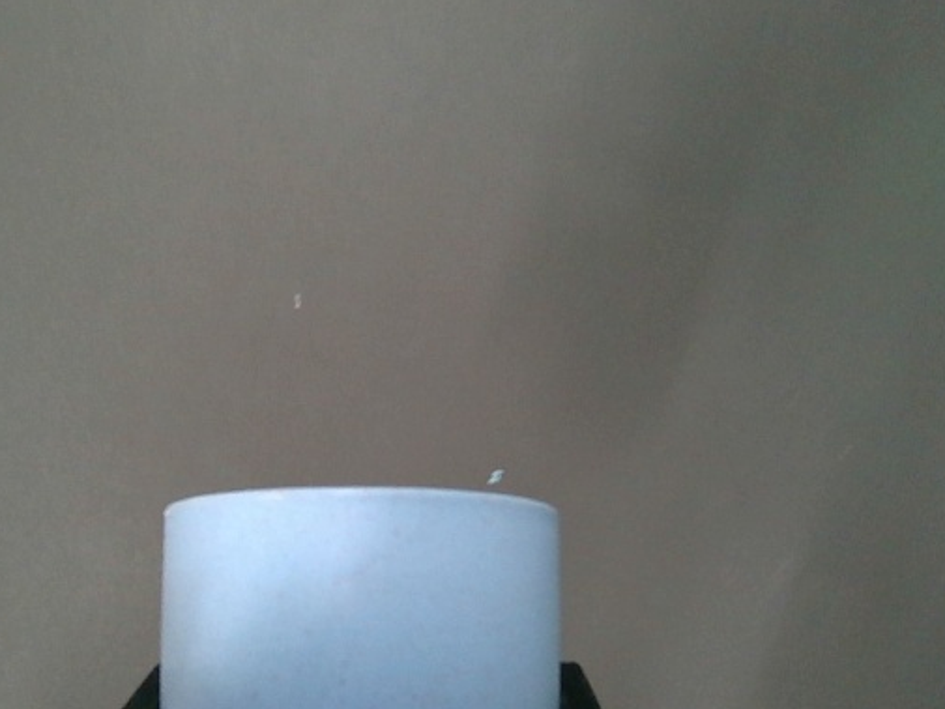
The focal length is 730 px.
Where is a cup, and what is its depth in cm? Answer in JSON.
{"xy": [362, 651], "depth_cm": 10.3}
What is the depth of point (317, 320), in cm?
41.7
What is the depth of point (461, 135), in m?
0.410
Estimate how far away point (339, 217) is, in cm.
41.1
